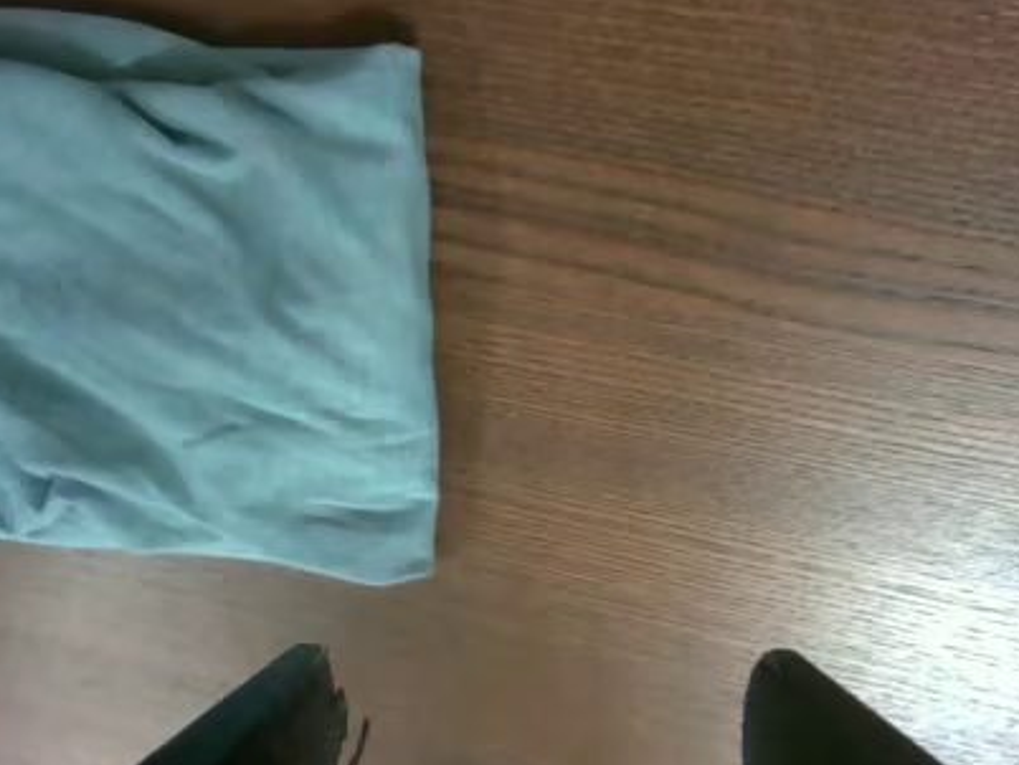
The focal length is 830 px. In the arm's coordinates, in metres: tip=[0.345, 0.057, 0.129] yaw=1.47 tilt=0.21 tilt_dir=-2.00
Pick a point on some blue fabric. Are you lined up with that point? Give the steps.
Blue fabric: at (82, 214)
Going straight down, the gripper lands at: (647, 338)
Error right in the picture: about -0.159 m
Error up in the picture: about 0.030 m
Picture right, in the arm's axes = (cos(yaw), sin(yaw)) = (cos(1.47), sin(1.47)) = (0.101, 0.995)
Picture up, in the arm's axes = (-sin(yaw), cos(yaw)) = (-0.995, 0.101)
Move = error right * picture right + error up * picture up = -0.159 * (0.101, 0.995) + 0.030 * (-0.995, 0.101) = (-0.046, -0.155) m
Goal = tip + move = (0.345, 0.057) + (-0.046, -0.155) = (0.299, -0.098) m
Length of the move = sqrt((-0.046)^2 + (-0.155)^2) = 0.162 m
Lined up (within 0.02 m)? 0.162 >= 0.02, so no
